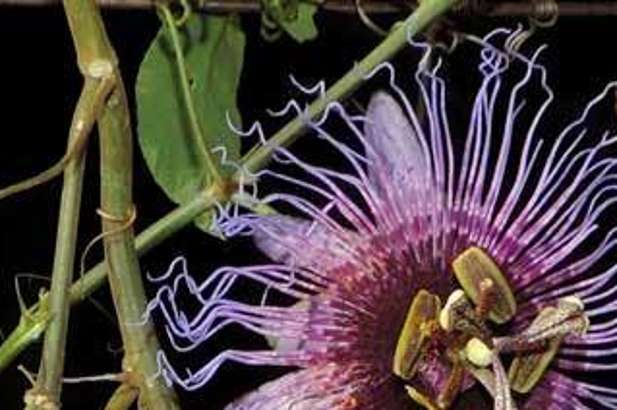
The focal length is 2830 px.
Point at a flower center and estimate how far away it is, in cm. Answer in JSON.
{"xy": [480, 349], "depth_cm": 44.6}
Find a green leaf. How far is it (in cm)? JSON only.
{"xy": [205, 99], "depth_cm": 47.2}
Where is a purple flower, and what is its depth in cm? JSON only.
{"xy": [451, 347], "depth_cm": 45.2}
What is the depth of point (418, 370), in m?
0.457
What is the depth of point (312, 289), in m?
0.455
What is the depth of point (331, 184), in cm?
44.5
